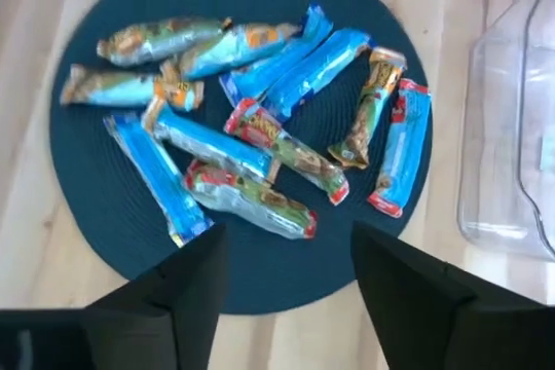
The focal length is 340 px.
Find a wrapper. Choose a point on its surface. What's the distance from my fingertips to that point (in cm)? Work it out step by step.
Where the fingertips would meet: at (297, 238), depth ≈ 10.9 cm
Wrapper: at (389, 198), depth ≈ 31.1 cm
Forward = object depth - fingertip depth = 31.1 - 10.9 = 20.2 cm
Right of the fingertips ≈ 10.5 cm
Down from the fingertips ≈ -0.2 cm
Total distance = sqrt(forward^2 + right^2 + down^2) = sqrt(20.2^2 + 10.5^2 + (-0.2)^2) = 22.8 cm
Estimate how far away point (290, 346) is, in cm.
30.4
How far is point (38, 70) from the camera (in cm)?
32.7
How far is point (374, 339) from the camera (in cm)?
31.0
